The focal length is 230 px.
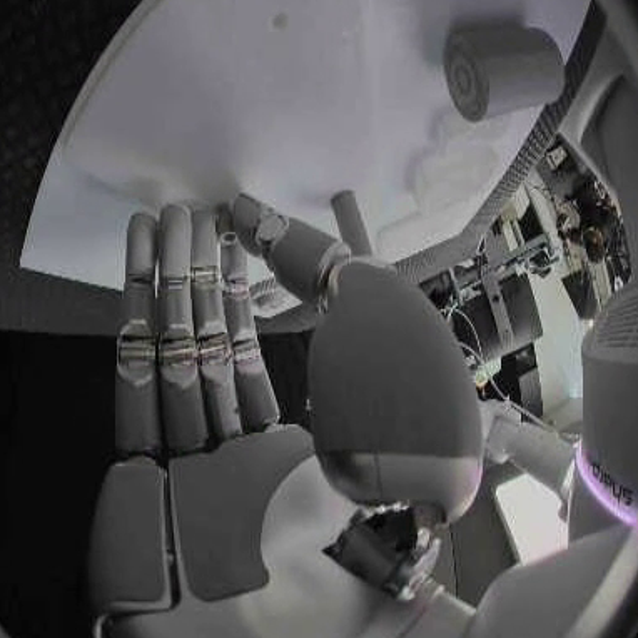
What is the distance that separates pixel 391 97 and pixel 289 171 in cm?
6.1

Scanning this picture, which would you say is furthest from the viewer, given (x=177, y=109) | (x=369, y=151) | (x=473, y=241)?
(x=473, y=241)

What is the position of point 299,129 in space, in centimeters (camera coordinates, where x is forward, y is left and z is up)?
(8.4, 0.6, 6.7)

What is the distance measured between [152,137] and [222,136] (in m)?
0.028

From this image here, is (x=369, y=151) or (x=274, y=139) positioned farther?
(x=369, y=151)

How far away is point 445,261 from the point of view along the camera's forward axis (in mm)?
540

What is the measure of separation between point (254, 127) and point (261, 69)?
0.071ft

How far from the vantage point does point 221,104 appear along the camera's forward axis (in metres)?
0.060

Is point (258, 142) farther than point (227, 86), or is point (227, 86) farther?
point (258, 142)

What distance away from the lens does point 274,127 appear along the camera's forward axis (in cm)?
7.9

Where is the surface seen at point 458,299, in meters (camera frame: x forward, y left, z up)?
(1.129, -0.776, 0.072)

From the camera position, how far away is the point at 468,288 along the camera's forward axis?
47.10 inches

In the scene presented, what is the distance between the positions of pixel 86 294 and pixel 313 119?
22.1cm

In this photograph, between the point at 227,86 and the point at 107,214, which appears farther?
the point at 107,214

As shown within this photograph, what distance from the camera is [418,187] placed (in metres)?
0.167

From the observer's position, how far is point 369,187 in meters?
0.152

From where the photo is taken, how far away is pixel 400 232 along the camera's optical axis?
239mm

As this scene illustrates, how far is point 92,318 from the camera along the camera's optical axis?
0.558ft

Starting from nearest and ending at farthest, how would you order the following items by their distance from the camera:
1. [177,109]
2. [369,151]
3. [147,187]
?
1. [177,109]
2. [147,187]
3. [369,151]

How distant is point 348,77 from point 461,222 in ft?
1.019

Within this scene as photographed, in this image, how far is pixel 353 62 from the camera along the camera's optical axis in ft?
0.213

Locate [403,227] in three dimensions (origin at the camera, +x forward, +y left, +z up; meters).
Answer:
(0.229, -0.094, 0.077)

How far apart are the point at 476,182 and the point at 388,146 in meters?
0.147
